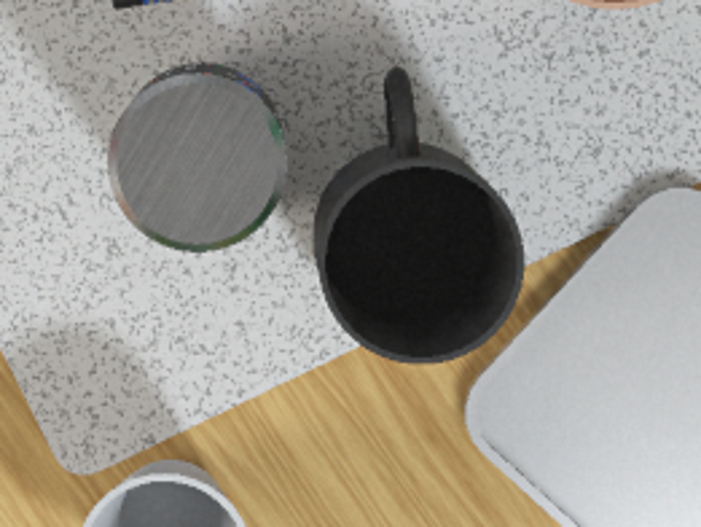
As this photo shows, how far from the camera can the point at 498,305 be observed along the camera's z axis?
1.060m

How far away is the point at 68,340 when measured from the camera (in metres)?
1.133

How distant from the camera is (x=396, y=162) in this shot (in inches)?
40.60

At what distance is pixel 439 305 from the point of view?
113.3 cm
